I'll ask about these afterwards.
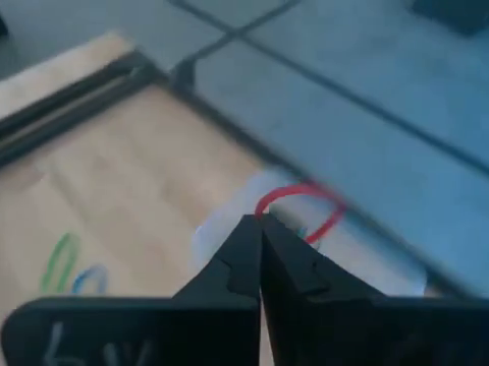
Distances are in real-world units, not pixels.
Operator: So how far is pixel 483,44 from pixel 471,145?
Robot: Around 1.01 m.
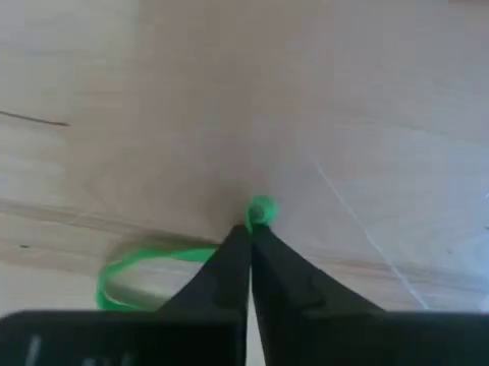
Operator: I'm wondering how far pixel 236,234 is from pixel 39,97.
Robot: Around 0.06 m.
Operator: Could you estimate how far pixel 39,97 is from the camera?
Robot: Around 0.07 m.
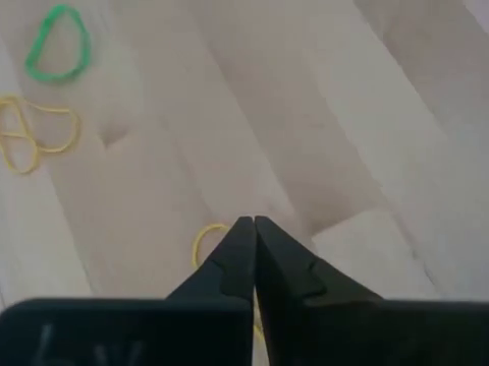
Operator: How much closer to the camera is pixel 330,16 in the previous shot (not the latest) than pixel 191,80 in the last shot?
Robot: 0.15 m.
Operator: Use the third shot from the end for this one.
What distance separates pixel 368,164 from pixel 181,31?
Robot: Around 1.42 m.
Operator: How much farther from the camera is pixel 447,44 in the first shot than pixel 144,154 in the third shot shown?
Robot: 2.06 m.
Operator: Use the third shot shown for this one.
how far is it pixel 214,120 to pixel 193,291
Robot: Around 0.16 m.
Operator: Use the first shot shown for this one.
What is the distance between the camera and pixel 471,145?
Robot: Around 1.75 m.
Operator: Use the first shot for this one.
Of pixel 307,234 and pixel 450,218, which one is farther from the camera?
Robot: Pixel 450,218.
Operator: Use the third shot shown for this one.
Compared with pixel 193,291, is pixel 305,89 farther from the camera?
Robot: Yes.
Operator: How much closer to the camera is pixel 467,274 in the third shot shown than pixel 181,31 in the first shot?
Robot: 1.92 m.
